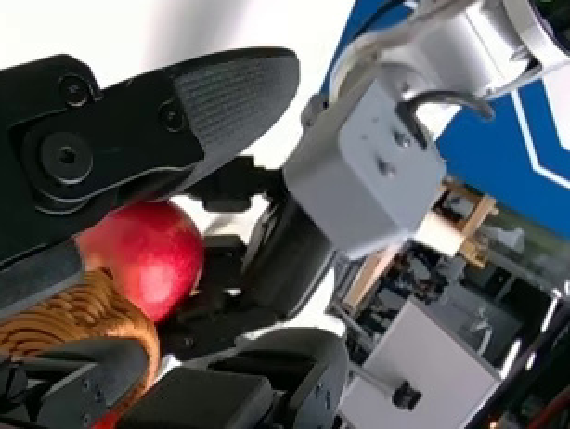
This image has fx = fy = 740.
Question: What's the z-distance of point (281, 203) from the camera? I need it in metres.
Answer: Around 0.386 metres.

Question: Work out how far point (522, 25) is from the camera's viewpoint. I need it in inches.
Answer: Around 14.0 inches.

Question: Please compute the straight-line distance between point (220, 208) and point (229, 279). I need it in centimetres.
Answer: Around 4.0 centimetres.

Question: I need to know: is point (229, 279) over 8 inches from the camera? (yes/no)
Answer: Yes.

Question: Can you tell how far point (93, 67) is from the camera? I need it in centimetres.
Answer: Around 35.8 centimetres.

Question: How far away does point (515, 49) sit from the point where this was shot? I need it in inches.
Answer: Around 14.3 inches.

